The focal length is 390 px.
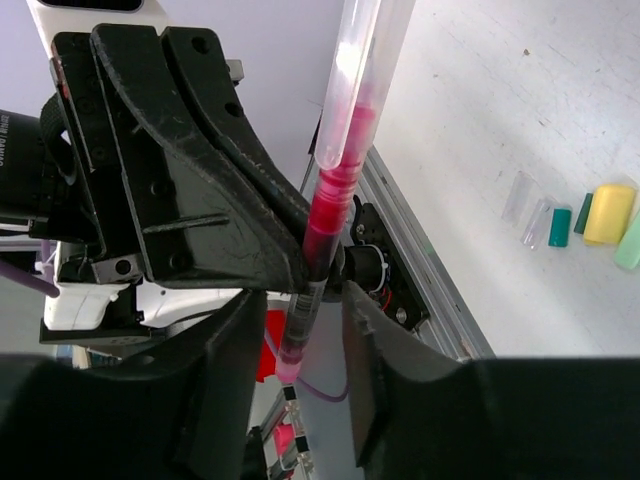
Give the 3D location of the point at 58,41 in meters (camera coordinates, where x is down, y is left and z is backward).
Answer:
(-0.075, 0.096, -0.142)

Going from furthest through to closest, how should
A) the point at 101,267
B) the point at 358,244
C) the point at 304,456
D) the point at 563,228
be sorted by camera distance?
the point at 304,456 > the point at 358,244 > the point at 563,228 > the point at 101,267

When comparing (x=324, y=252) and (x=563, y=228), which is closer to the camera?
(x=324, y=252)

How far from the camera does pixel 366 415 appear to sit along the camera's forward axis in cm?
8.1

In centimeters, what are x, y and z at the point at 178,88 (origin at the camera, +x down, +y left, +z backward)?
(-6.2, 5.6, -15.3)

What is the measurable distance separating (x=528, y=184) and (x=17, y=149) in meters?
0.364

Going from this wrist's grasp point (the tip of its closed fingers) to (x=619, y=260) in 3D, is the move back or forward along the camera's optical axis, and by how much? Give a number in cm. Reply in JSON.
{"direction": "forward", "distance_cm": 11.2}

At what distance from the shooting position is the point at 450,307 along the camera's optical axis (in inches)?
17.28

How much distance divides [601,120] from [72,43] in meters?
0.332

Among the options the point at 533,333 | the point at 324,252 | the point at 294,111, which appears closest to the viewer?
the point at 324,252

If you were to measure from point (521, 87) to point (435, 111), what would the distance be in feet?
0.371

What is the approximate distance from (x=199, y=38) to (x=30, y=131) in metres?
0.107

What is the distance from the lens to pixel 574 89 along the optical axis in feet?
0.996

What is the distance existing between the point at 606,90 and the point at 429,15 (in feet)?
0.810

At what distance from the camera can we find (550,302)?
0.324 metres

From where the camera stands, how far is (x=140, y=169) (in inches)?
5.88

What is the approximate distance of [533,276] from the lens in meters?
0.339

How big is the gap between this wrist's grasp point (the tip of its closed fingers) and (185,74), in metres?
0.094

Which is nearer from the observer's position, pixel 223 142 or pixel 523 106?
pixel 223 142

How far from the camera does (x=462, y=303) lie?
418mm

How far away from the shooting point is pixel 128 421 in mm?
51

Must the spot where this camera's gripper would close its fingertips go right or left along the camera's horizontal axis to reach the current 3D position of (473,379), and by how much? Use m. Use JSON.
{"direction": "right", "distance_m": 0.020}

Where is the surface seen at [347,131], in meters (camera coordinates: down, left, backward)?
(-0.026, -0.006, -0.090)

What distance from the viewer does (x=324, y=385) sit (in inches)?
29.05

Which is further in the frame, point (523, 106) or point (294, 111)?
point (294, 111)

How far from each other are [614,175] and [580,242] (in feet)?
0.177

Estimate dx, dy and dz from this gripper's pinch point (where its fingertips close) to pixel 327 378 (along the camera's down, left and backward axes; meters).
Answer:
(0.228, -0.020, -0.574)
